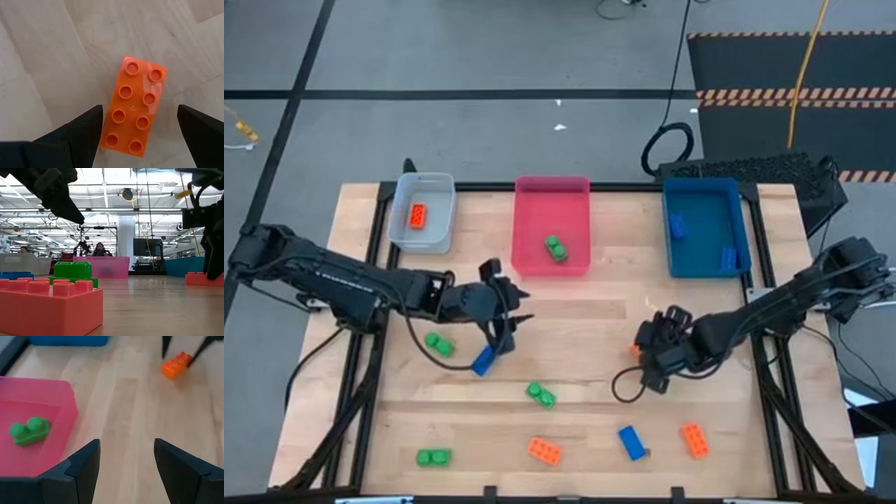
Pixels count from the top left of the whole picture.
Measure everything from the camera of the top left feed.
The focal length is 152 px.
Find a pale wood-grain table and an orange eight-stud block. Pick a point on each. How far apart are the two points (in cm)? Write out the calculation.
Pale wood-grain table: at (32, 55), depth: about 11.3 cm
Orange eight-stud block: at (137, 112), depth: about 9.4 cm
Gap across the image: about 8.6 cm
Depth gap = 11.3 - 9.4 = 1.9 cm
Distance = sqrt(gap across the image^2 + depth gap^2) = sqrt(8.6^2 + 1.9^2) = 8.8 cm
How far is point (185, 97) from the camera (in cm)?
11.6
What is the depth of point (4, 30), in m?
0.113
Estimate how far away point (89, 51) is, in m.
0.115
